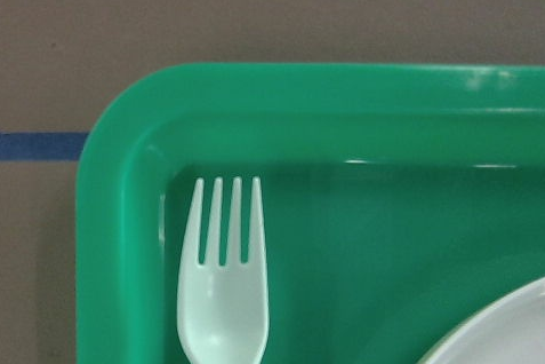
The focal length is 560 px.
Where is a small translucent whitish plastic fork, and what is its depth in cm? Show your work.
Pixel: (222, 297)
Edges: (187, 357), (261, 357)
Apparent span = 261 - 187 = 74 px
Physical span ≈ 2.0 cm
Depth = focal length * physical span / apparent span = 560 * 2.0 / 74 = 15.1 cm
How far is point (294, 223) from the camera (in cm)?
18.3
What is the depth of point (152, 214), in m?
0.175
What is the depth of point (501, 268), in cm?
18.5
